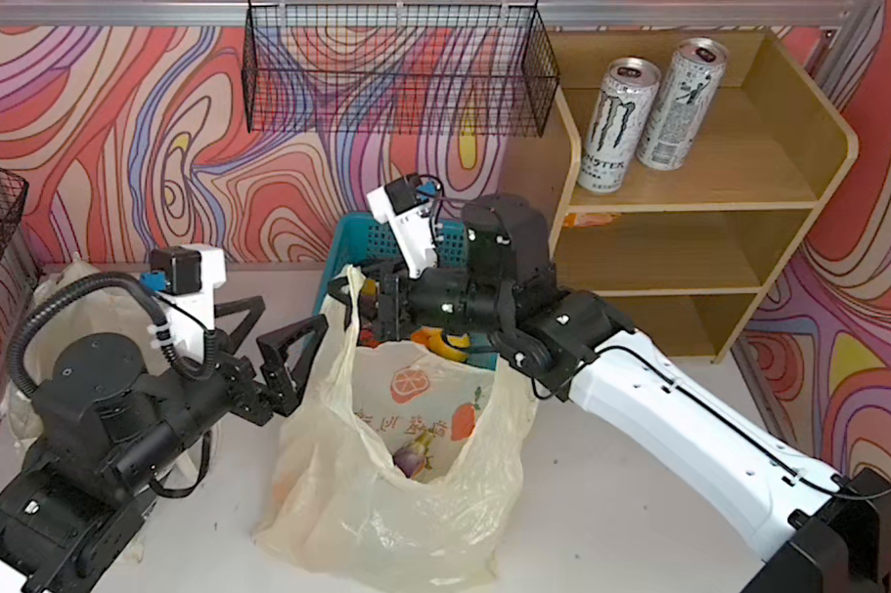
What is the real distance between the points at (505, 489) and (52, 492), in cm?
48.1
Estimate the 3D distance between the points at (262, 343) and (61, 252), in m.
0.85
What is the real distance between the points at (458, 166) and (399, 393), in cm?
45.0
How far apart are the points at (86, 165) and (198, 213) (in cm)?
18.8
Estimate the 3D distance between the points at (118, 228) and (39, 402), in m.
0.82
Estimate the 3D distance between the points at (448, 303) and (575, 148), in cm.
29.2
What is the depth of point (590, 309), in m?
0.59
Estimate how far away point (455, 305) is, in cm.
64.7
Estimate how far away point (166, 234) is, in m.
1.23
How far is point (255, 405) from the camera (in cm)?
54.9
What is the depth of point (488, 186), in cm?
117.8
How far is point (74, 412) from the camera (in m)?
0.44
